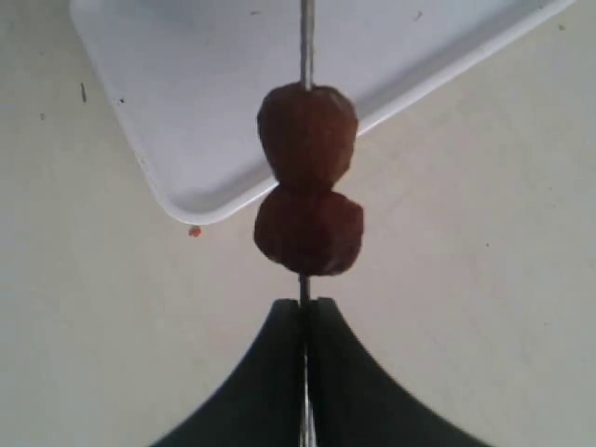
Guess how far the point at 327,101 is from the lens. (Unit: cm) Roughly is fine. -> 10
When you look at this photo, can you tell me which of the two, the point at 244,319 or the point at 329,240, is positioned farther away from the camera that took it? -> point at 244,319
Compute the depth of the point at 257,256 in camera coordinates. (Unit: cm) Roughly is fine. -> 25
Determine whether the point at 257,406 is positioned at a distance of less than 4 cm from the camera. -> no
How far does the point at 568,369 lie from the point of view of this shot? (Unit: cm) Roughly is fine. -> 20
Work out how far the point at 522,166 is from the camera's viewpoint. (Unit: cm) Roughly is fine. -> 22
